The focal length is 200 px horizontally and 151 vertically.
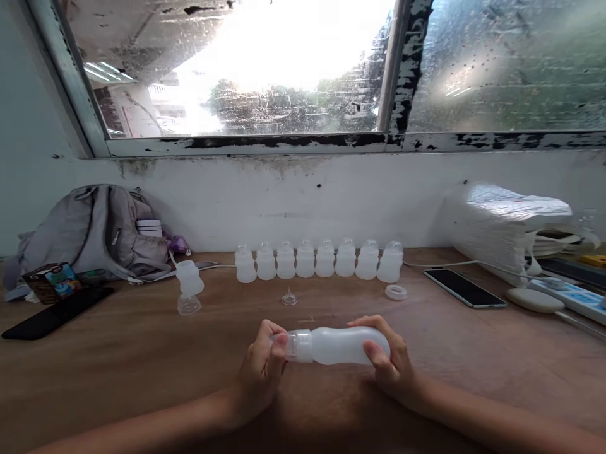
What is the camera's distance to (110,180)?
0.56m

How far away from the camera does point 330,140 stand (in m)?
0.62

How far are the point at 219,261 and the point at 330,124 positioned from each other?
65.6cm

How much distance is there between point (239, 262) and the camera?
491mm

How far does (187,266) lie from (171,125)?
965.4 cm

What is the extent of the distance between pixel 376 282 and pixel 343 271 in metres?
0.09

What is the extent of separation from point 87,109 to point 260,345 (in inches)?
34.60

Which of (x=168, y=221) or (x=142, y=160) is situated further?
(x=168, y=221)

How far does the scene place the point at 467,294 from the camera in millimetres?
496

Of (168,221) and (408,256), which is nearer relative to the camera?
(168,221)

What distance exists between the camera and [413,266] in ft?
2.06

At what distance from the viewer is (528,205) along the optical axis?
0.49 meters

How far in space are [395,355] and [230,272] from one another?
17.78 inches

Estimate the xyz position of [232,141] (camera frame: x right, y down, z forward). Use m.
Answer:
(-0.217, -0.345, 0.592)

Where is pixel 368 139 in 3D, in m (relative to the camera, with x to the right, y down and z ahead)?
(0.196, -0.351, 0.633)

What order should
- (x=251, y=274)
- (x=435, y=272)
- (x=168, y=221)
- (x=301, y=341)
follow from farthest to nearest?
(x=168, y=221) → (x=435, y=272) → (x=251, y=274) → (x=301, y=341)

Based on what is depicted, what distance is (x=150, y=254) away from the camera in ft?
1.79

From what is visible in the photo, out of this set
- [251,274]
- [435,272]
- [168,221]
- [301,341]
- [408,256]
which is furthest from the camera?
[408,256]

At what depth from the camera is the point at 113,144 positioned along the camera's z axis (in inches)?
22.24

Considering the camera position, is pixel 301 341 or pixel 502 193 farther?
pixel 502 193

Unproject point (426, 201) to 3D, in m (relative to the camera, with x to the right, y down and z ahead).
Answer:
(0.405, -0.112, 0.709)

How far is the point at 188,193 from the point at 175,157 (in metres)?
0.14

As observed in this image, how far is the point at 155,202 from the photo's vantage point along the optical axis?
61.3 cm
